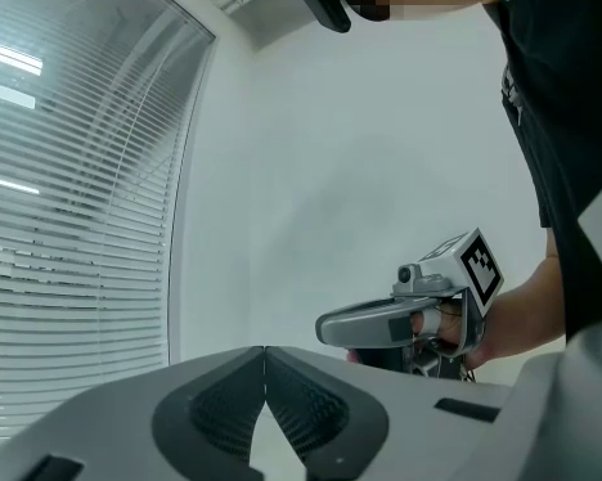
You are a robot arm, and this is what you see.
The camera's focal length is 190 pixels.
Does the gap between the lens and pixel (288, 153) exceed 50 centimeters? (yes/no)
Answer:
yes
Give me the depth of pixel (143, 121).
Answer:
38.9 centimeters
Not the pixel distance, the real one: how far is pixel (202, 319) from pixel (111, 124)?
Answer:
58.4 centimeters
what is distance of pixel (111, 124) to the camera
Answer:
30.6 centimeters
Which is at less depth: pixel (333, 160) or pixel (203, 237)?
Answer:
pixel (203, 237)
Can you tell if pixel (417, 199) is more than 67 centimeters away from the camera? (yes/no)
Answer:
no
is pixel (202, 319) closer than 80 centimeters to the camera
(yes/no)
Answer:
yes
